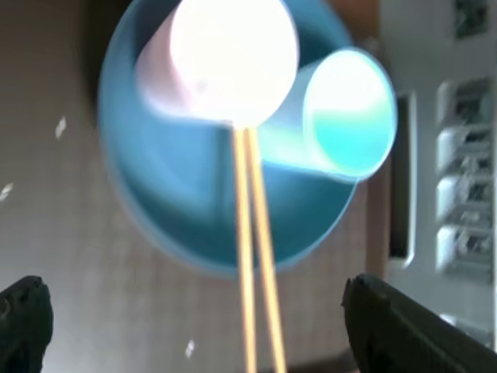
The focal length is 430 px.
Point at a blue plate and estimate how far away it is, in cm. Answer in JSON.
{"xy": [169, 156], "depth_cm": 29.5}
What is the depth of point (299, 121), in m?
0.253
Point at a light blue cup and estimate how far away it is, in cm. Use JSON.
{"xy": [346, 126], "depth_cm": 29.3}
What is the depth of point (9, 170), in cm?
24.9
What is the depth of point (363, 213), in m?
0.383
